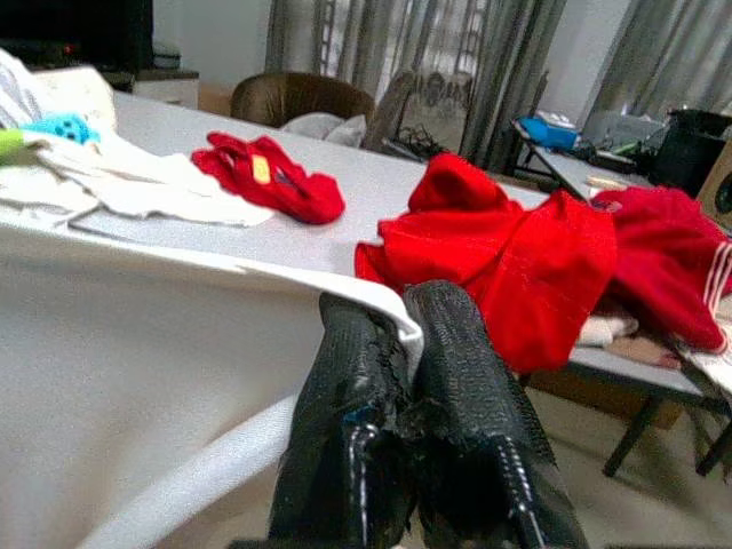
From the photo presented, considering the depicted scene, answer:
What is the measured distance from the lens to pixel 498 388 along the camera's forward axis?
0.062 m

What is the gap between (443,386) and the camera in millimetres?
63

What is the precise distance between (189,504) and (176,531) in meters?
0.013

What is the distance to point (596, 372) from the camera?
0.442 meters

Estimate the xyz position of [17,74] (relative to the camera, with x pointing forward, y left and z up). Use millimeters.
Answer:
(616, 466, 257)

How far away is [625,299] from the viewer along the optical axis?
464 millimetres

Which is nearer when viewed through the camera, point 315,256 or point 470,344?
point 470,344

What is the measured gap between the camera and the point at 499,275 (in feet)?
1.460

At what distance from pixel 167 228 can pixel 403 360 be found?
526mm

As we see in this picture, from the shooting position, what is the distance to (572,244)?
1.506 ft

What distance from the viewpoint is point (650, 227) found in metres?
0.506

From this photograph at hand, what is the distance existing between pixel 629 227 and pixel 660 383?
0.586 feet

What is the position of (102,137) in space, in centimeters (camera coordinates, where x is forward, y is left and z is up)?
(62.4, 35.9, 17.6)

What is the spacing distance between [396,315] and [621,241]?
50.9cm

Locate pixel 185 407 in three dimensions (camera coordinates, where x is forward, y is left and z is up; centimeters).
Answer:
(11.6, 4.6, -3.6)

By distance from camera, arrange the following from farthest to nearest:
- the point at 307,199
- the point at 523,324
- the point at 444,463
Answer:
the point at 307,199
the point at 523,324
the point at 444,463

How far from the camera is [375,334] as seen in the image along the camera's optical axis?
69 mm

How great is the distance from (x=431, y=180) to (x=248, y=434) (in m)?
0.500

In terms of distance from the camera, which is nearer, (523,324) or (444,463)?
(444,463)

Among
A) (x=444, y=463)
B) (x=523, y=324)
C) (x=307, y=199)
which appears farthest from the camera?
(x=307, y=199)

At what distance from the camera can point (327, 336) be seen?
0.071 m

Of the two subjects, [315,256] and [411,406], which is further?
[315,256]

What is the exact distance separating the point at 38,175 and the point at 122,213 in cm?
10.1
